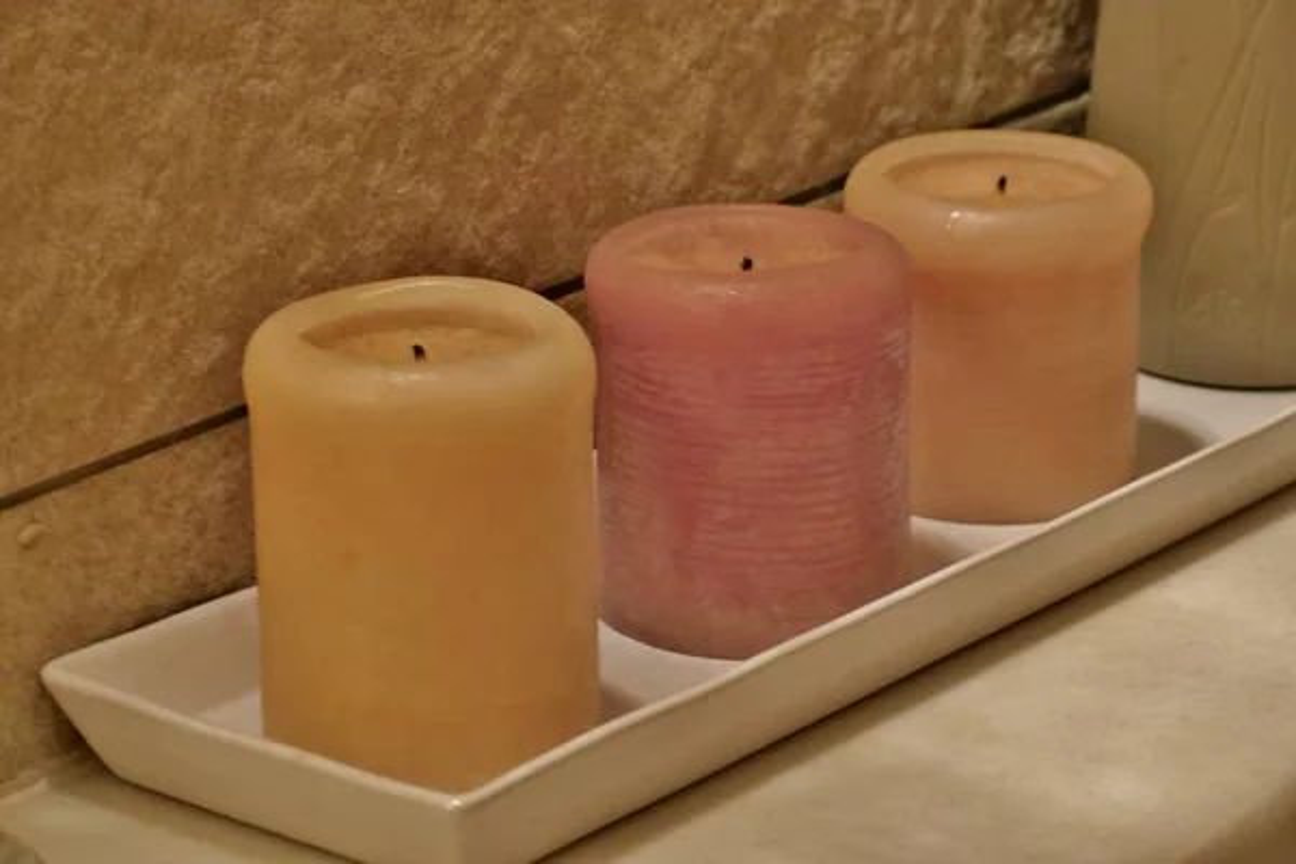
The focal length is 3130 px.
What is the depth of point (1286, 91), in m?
0.799
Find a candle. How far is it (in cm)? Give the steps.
Pixel: (426, 528)
Edges: (413, 281), (439, 787)
Size in the image = √((439 − 413)² + (787 − 281)²) = 507 px
Real size ≈ 10.2 cm
Depth = focal length × real size ÷ size in the image = 3130 × 10.2 ÷ 507 = 63.0 cm
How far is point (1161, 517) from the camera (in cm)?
74.3
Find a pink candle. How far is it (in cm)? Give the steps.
Pixel: (750, 422)
Edges: (741, 655), (759, 206)
Size in the image = √((759 − 741)² + (655 − 206)²) = 449 px
Real size ≈ 9.8 cm
Depth = focal length × real size ÷ size in the image = 3130 × 9.8 ÷ 449 = 68.3 cm
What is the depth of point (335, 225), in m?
0.688
